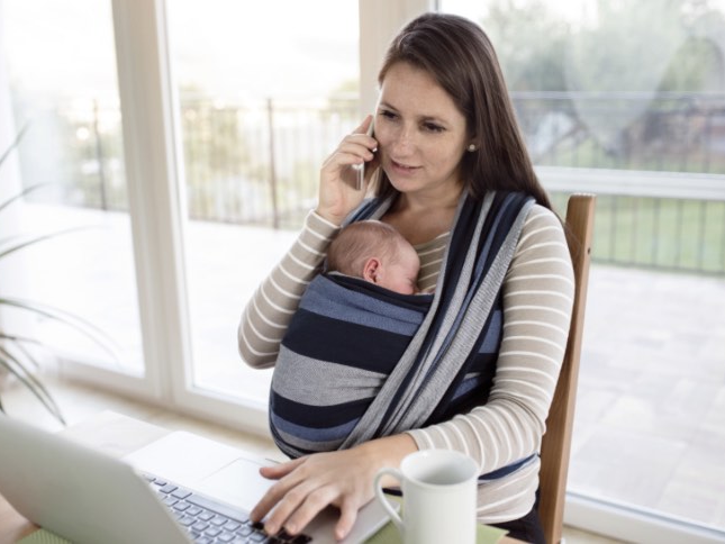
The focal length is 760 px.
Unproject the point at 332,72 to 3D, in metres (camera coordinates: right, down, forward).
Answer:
(-0.10, -0.67, 2.57)

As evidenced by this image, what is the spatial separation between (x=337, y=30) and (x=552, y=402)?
1529 millimetres

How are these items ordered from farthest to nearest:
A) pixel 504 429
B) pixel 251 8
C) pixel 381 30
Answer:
pixel 251 8 > pixel 381 30 > pixel 504 429

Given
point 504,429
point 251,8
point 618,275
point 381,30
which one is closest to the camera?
point 504,429

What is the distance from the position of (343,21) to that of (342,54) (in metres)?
0.13

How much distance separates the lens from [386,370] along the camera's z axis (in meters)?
1.12

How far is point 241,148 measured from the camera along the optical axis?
147 inches

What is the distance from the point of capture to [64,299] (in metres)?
3.22

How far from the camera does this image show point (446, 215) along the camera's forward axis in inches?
53.4

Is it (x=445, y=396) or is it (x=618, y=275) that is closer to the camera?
(x=445, y=396)

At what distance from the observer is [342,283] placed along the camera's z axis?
116 cm

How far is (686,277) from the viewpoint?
11.1ft

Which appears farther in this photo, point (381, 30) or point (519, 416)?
point (381, 30)

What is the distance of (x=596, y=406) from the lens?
2.66m

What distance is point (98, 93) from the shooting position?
2.86 m

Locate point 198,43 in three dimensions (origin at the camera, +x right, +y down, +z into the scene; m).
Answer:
(-0.57, -0.79, 2.62)

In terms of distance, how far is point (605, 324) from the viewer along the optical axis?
317 centimetres

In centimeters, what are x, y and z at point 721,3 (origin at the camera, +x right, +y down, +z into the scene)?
(87, -65, 186)

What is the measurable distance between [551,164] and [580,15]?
42cm

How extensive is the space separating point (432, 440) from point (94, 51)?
2308 millimetres

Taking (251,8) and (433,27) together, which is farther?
(251,8)

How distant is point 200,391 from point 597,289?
183 centimetres

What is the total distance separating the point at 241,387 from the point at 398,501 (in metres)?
1.91
